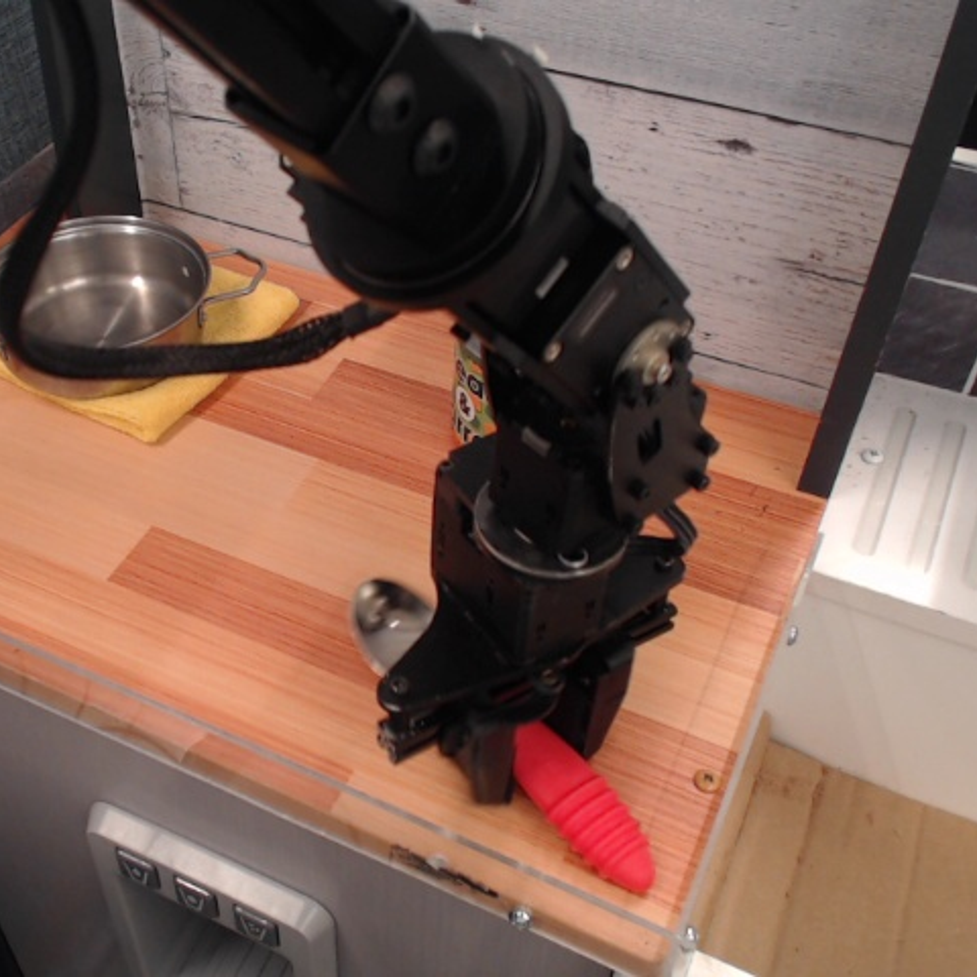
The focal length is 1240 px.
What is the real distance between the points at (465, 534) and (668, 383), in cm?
8.6
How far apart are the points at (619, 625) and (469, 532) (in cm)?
6.4
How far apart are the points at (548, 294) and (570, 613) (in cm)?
11.9
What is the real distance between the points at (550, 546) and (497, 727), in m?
0.066
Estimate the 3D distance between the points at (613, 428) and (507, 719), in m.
0.113
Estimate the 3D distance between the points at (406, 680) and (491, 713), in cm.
2.9
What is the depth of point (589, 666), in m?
0.373
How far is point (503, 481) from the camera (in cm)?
31.5
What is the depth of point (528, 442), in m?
0.299
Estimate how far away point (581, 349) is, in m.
0.250
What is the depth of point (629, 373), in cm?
26.1
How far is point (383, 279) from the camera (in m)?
0.219
